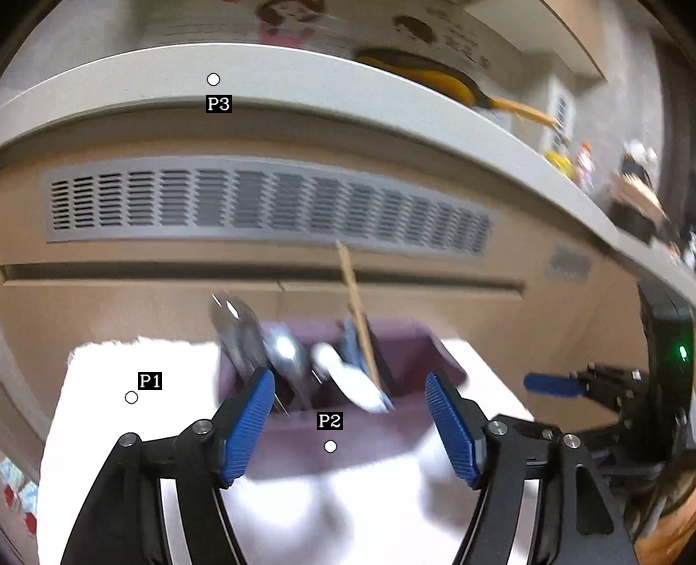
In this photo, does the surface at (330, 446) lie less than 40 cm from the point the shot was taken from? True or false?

True.

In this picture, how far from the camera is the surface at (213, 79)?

15.4 cm.

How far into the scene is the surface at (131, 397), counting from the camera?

19.8 cm.

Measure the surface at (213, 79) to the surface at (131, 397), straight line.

30.2 cm.

